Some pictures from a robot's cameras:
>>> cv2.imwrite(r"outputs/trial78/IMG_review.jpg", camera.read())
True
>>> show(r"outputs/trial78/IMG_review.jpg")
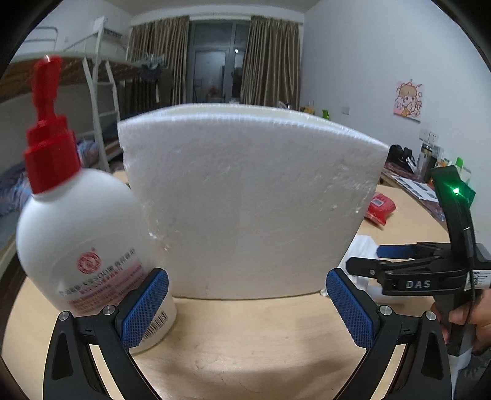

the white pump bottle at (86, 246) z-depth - 5.8 cm.
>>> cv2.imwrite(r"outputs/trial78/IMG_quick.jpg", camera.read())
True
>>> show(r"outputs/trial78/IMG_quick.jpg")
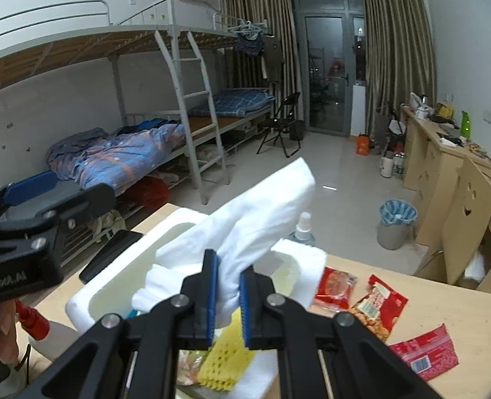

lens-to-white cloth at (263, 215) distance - 10.6 cm.
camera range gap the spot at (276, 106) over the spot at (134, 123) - 122.5 cm.
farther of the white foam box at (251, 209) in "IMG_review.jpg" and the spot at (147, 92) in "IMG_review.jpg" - The spot at (147, 92) in "IMG_review.jpg".
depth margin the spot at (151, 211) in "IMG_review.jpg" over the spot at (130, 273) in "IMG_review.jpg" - 2.3 cm.
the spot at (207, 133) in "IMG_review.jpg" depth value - 8.6 cm.
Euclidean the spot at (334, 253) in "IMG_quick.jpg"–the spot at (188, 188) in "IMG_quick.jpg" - 146.7 cm.
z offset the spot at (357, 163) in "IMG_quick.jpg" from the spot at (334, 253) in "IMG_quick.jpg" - 111.7 cm.
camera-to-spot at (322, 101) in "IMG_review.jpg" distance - 214.6 cm.
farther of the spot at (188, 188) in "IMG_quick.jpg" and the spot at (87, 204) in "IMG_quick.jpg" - The spot at (188, 188) in "IMG_quick.jpg".
